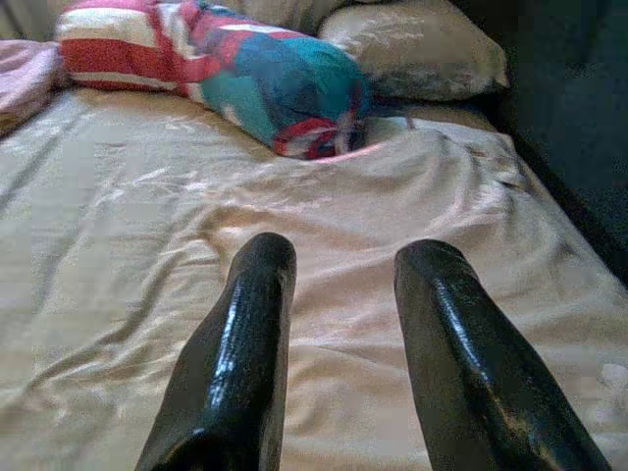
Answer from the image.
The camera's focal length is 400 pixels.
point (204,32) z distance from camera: 77.6cm
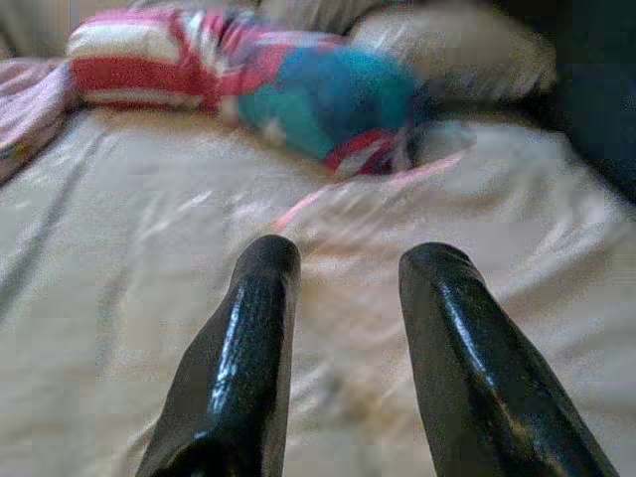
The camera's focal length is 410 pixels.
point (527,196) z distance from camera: 46.1cm
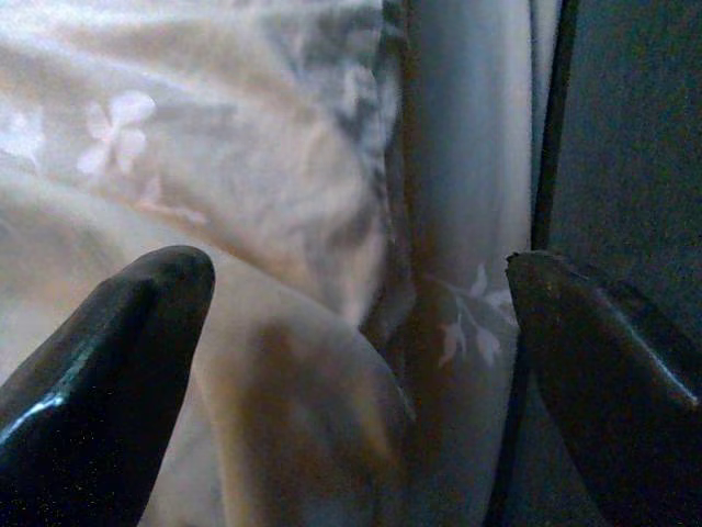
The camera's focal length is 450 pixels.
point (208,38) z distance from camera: 19.3cm
